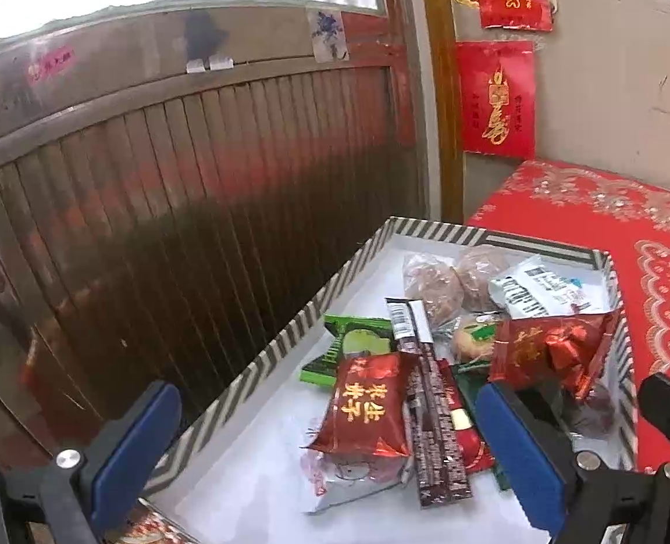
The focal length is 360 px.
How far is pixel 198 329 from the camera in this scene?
331mm

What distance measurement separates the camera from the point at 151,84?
250 millimetres

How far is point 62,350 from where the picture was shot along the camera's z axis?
23.1cm

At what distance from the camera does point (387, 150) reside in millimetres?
530

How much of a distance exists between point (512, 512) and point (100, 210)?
0.34 meters

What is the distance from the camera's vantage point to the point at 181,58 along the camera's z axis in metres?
0.26

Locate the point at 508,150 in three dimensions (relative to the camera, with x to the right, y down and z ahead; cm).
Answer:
(39.2, -27.5, 70.5)

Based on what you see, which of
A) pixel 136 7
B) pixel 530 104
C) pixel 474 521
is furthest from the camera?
pixel 530 104

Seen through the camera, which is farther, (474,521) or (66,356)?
(66,356)

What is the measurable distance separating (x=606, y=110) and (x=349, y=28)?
0.54m

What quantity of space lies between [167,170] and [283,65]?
18.4 cm

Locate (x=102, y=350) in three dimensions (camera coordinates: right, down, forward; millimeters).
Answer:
(-205, 69, 261)

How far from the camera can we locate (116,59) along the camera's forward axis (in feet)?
0.72

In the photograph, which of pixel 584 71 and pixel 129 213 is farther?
pixel 584 71

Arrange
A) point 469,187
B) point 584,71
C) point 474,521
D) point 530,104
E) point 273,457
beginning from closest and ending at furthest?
point 474,521
point 273,457
point 584,71
point 530,104
point 469,187

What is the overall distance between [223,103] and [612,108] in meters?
0.71

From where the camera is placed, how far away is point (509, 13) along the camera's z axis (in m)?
0.55

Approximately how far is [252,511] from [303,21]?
484mm

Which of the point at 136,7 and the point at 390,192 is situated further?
the point at 390,192

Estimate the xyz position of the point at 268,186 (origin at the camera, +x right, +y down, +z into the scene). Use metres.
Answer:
(-0.070, -0.092, 0.369)

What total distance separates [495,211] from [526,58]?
431 millimetres

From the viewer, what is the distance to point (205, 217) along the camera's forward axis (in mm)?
318

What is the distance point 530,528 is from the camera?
12.0cm
